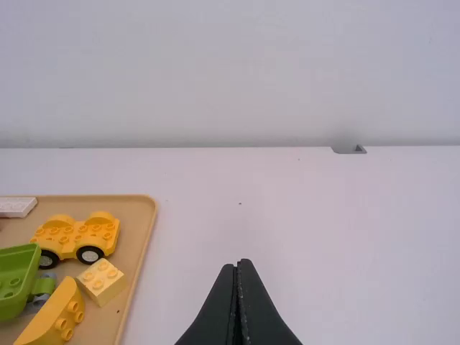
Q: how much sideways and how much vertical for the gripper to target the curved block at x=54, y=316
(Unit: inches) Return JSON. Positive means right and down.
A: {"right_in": -6.1, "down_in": 5.5}
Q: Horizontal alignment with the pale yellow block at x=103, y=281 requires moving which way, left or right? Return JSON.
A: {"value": "left"}
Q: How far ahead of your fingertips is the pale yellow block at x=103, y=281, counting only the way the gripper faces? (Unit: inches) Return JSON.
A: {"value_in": 5.2}
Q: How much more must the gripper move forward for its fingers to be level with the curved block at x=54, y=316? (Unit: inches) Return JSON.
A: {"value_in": 3.6}
